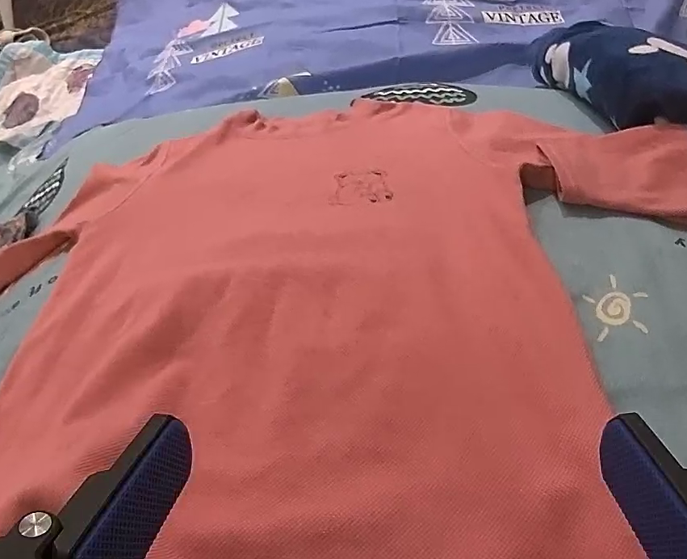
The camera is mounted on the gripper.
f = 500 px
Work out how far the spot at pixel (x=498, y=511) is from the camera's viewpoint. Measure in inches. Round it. 7 in
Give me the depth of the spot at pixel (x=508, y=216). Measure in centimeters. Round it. 32 cm
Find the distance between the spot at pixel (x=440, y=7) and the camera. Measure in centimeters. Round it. 86 cm
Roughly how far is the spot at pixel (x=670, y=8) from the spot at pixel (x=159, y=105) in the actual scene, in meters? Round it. 1.09 m
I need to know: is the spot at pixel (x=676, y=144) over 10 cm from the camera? yep
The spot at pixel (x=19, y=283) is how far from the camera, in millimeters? 427 mm
